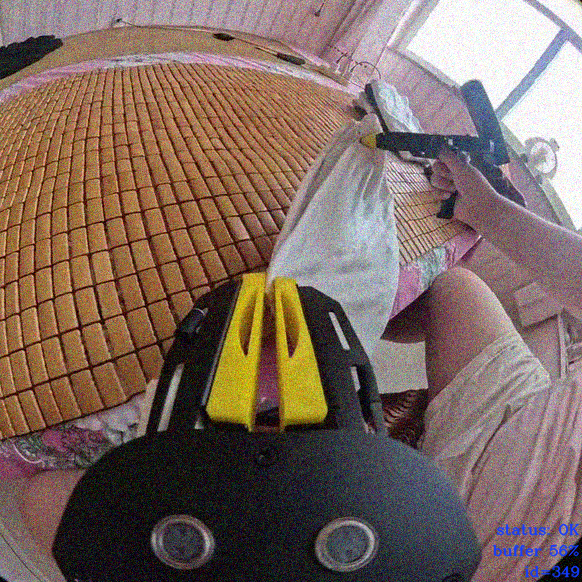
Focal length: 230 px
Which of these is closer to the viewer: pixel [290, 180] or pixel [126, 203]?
Pixel [126, 203].

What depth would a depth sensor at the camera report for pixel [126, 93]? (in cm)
30.9 centimetres.

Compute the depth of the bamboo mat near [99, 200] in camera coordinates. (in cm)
21.4 centimetres.

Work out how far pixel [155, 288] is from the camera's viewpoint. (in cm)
21.4 centimetres.

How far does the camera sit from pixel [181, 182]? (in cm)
27.3 centimetres.

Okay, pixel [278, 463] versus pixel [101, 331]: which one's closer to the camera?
Pixel [278, 463].

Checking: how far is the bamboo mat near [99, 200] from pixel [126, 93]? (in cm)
36.6 centimetres.

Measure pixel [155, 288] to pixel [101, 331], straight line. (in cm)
7.1 centimetres.

